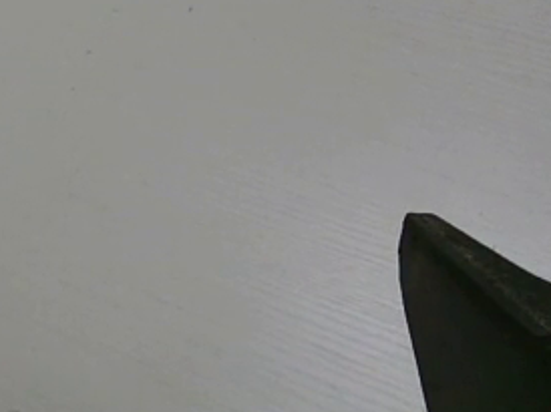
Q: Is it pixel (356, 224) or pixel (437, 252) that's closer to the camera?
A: pixel (437, 252)
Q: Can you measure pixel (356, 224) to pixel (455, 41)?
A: 11.9 centimeters
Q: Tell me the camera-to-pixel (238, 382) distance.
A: 37.1 centimeters
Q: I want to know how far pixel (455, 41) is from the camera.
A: 43.2 centimeters
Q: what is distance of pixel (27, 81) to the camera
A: 43.8 centimeters
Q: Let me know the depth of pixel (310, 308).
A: 38.3 centimeters
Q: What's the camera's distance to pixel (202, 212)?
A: 40.3 centimeters
